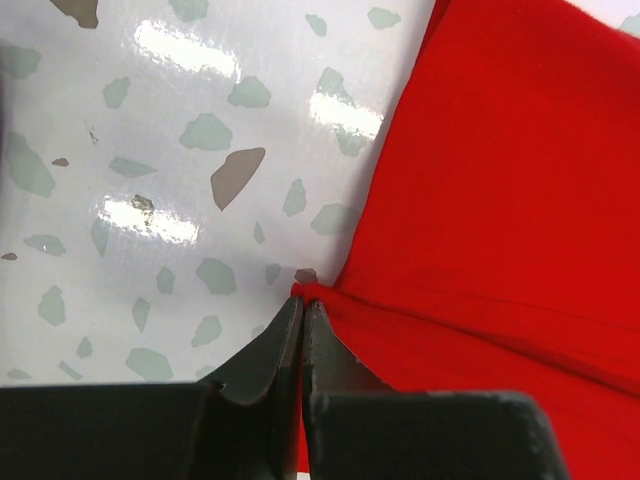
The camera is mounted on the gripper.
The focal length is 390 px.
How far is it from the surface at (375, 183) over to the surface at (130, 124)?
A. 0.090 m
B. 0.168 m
A
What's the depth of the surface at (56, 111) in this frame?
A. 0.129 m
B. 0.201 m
A
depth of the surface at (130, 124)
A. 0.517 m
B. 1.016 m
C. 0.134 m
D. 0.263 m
C
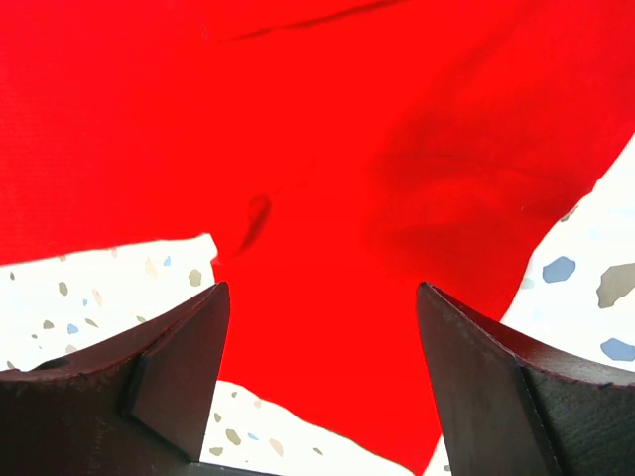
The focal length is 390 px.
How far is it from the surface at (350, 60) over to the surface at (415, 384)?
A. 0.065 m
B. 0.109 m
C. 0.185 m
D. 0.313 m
C
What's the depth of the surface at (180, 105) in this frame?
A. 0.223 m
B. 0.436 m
A
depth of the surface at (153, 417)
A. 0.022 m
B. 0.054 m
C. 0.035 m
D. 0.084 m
D
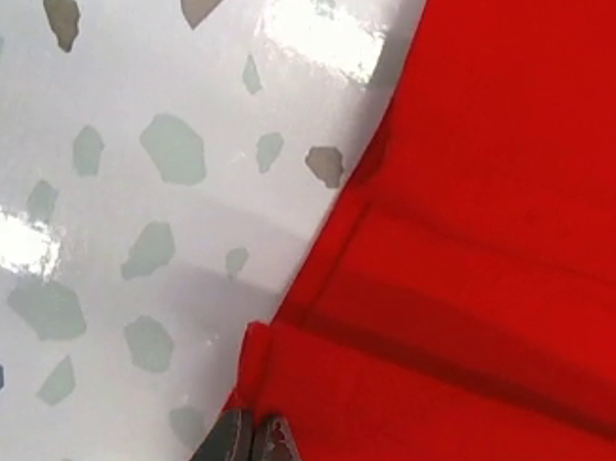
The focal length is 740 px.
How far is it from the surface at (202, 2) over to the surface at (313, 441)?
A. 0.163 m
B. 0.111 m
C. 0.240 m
B
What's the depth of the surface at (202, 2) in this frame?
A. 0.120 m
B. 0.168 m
B
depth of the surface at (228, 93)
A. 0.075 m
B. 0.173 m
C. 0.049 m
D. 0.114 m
B
